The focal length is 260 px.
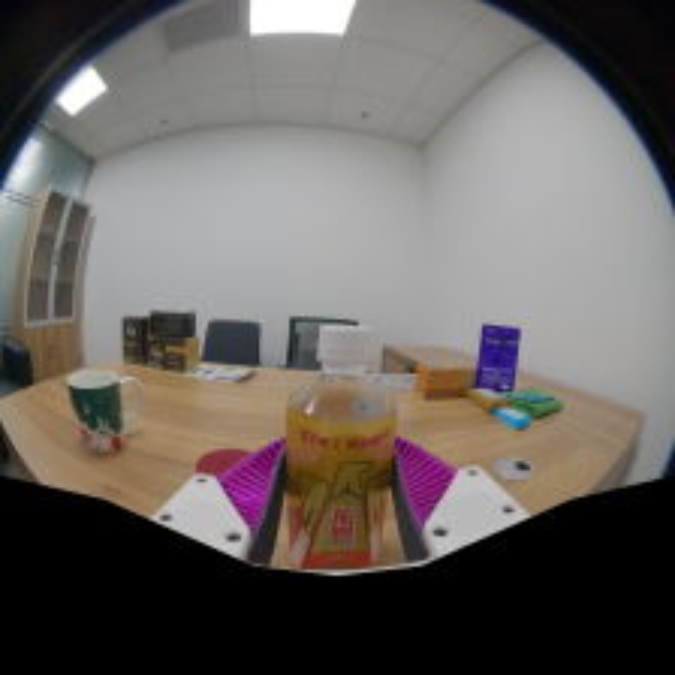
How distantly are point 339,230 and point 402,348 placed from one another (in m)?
0.973

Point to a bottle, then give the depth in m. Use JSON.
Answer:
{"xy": [342, 462], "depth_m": 0.102}

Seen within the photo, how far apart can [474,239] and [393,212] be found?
0.797 meters

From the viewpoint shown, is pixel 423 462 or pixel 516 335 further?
pixel 516 335

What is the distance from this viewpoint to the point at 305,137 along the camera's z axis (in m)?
1.732

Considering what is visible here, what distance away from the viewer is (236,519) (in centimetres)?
6.4

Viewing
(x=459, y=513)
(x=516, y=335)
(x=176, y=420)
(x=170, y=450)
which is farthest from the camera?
(x=516, y=335)

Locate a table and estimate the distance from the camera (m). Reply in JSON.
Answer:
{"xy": [212, 417], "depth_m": 0.398}

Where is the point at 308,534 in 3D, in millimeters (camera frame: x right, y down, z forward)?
(-16, 105, 108)

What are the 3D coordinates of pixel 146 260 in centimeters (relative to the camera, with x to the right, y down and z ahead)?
(-155.1, -60.6, 162.0)

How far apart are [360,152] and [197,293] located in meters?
1.741

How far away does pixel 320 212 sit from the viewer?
181.6 centimetres

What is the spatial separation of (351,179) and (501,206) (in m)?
1.226

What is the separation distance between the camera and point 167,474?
21.5 centimetres

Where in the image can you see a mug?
(100,408)

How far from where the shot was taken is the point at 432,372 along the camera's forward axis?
1.960ft

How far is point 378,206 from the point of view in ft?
6.170

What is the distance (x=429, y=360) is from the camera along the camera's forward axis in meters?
1.168

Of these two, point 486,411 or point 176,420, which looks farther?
point 486,411

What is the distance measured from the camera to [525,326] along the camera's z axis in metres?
0.954
